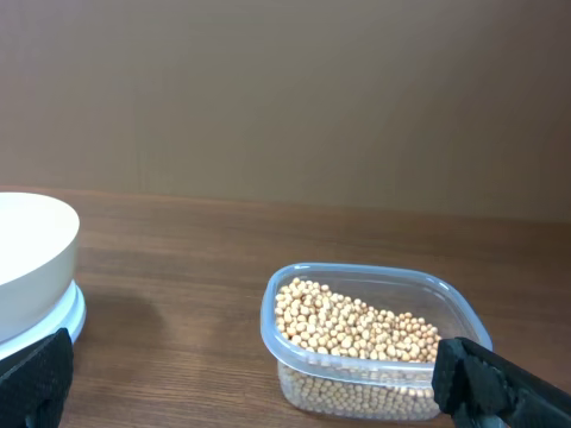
1. How far away from the viewer does the spot at pixel x=263, y=384 sit? Answer in cm. A rough figure will do.
31 cm, roughly.
2. Is the spot at pixel x=138, y=356 farther from the camera than the spot at pixel x=281, y=133, or is it the other way around?
I think the spot at pixel x=281, y=133.
3. What's the camera depth reading for the spot at pixel x=437, y=389? Answer in cm. A rough figure will do.
Somewhere near 10 cm.
4. what is distance of the spot at pixel x=152, y=69 to the camera
Answer in cm. A rough figure will do.
The camera is 54 cm from the spot at pixel x=152, y=69.
